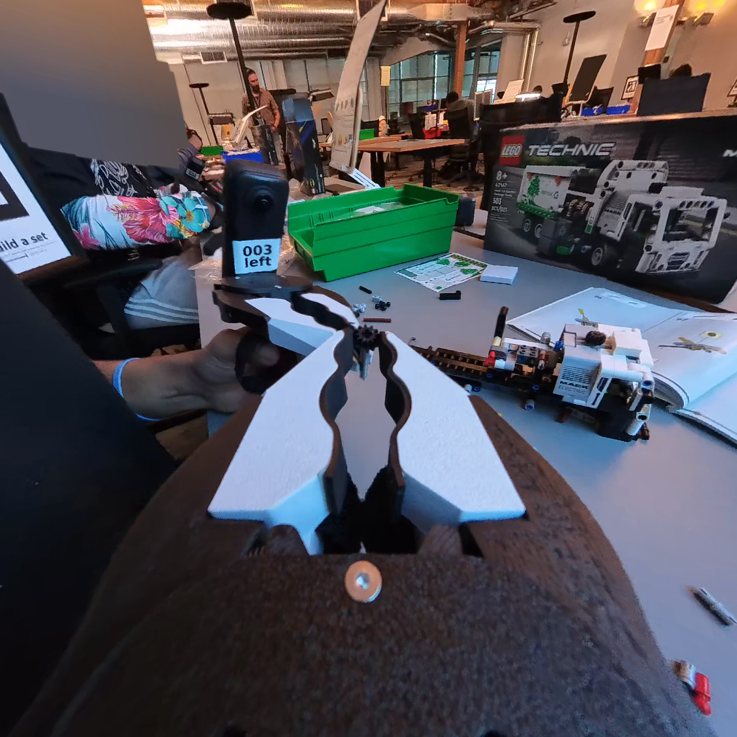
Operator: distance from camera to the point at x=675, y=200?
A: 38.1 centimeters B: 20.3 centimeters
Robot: A: 38.1 centimeters
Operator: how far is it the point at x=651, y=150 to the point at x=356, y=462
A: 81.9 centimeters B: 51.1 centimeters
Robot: B: 51.1 centimeters
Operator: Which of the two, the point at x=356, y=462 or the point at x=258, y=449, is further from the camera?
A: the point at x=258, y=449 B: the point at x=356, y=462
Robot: B: the point at x=356, y=462
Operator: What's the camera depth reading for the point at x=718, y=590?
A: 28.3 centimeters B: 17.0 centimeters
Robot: B: 17.0 centimeters
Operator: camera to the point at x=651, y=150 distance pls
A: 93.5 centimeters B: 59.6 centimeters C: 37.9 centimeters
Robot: C: 37.9 centimeters
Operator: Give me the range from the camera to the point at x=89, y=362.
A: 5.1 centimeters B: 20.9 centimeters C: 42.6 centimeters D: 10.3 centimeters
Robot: B: 20.9 centimeters
